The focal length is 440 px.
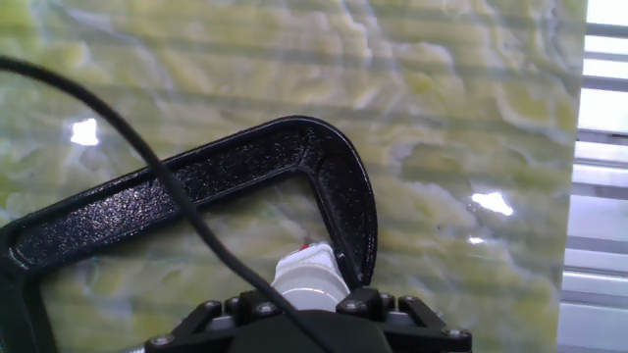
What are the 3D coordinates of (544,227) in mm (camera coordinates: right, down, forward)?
(166, 41, 326)

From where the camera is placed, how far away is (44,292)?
332 millimetres

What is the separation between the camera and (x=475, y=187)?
32.8cm

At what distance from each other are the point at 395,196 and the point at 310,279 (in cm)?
11.4

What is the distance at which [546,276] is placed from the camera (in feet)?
1.065

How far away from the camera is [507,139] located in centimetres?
32.8

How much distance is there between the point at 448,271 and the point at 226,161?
7.15 inches

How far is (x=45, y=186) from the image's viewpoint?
0.336 meters

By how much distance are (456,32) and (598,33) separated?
10.5cm

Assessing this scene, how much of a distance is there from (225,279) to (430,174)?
17.2 cm

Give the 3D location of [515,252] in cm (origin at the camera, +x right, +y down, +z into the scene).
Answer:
(14.5, 5.9, 32.5)

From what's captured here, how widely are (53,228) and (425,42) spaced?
0.306 metres

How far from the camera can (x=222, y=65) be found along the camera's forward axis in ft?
1.100

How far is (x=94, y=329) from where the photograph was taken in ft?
1.085

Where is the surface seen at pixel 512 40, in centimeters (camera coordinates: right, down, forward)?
(14.5, -9.8, 33.0)

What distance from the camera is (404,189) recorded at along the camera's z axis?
32.9 cm

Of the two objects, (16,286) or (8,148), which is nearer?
(16,286)

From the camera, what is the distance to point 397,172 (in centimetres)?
33.0

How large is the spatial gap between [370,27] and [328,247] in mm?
166
